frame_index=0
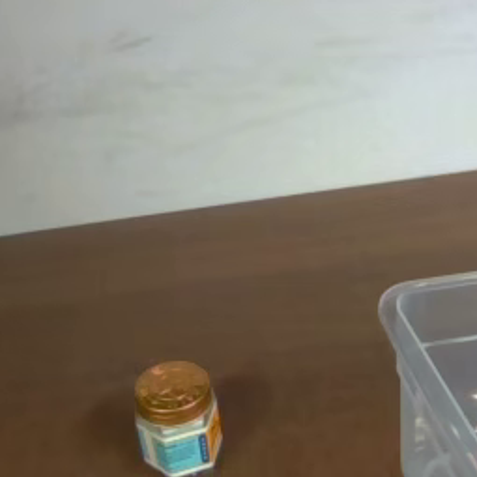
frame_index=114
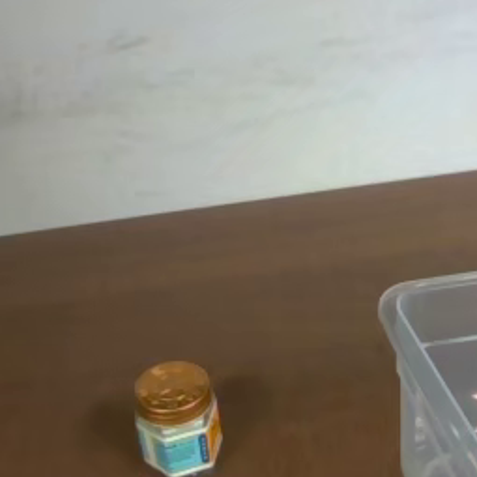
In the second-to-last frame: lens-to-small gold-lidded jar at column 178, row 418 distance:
30.4 cm
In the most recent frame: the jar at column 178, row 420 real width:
4.4 cm
